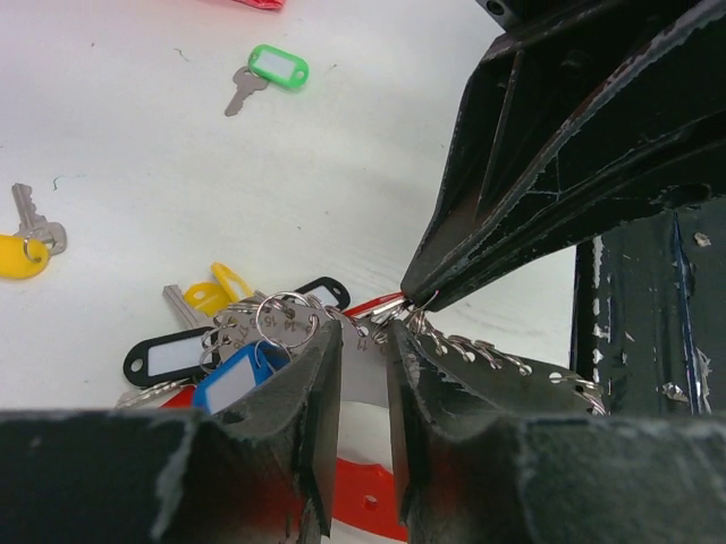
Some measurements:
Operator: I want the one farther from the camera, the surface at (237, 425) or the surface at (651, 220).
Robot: the surface at (651, 220)
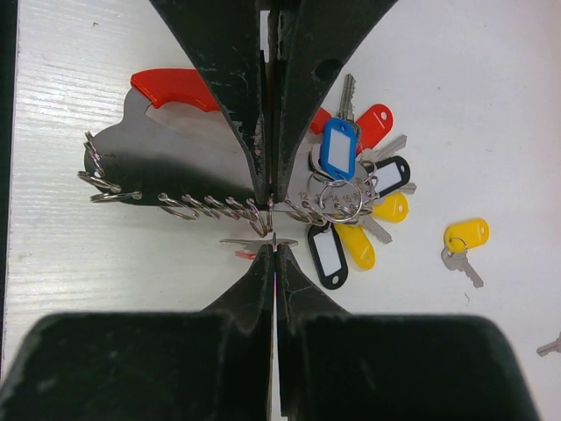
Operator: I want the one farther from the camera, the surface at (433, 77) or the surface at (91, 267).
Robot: the surface at (433, 77)
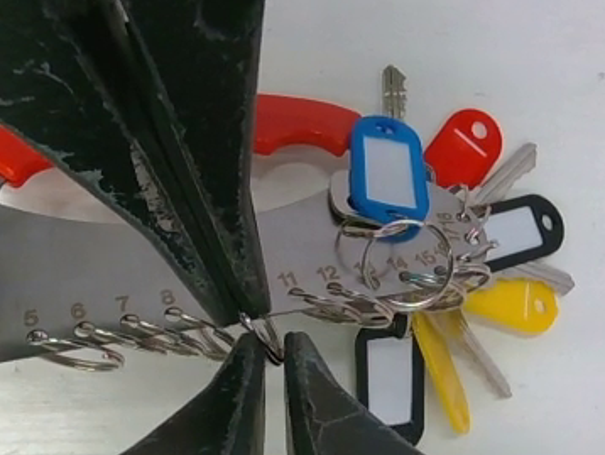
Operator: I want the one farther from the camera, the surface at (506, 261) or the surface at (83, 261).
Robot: the surface at (506, 261)
